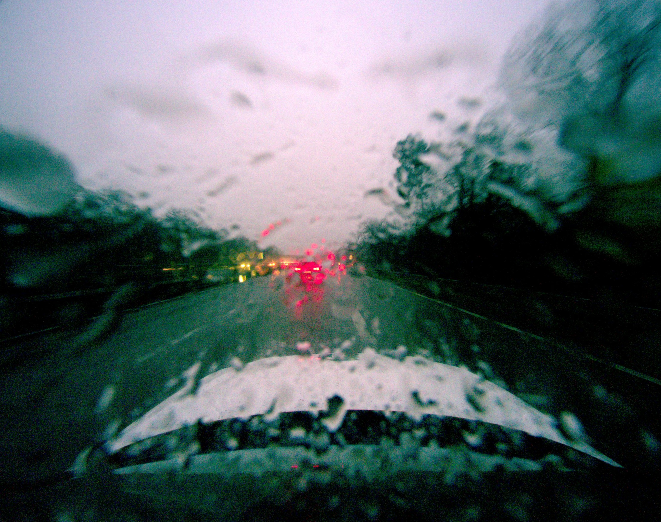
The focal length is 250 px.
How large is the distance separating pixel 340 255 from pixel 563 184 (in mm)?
45354

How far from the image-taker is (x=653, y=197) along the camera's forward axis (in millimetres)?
5048

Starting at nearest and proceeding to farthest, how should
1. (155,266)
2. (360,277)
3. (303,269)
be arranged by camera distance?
(155,266)
(303,269)
(360,277)

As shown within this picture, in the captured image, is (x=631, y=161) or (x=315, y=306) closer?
(x=631, y=161)

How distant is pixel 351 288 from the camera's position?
165 feet

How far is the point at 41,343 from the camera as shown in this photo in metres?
4.85

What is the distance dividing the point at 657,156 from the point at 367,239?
4519 cm

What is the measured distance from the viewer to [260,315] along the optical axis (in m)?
7.18

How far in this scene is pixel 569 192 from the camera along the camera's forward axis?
5543 millimetres

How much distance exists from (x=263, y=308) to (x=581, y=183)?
352 inches

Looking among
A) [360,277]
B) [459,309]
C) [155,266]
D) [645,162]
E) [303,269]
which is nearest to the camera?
[645,162]

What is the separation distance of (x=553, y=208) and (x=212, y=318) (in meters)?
8.76

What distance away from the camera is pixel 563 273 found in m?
5.71

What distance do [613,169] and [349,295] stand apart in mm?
46062

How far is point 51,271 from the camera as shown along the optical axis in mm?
7787

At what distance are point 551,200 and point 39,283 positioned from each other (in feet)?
47.1

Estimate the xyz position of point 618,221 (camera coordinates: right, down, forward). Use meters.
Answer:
(5.89, -0.78, 5.14)

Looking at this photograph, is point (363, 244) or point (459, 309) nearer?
point (459, 309)

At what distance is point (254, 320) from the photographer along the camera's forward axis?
666 cm

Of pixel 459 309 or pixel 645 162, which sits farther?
pixel 459 309

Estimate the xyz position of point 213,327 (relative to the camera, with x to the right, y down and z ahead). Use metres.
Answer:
(-2.95, 1.62, 5.98)

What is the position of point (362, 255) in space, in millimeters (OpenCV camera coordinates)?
(5520, -848, 50446)

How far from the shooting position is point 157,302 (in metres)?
9.44
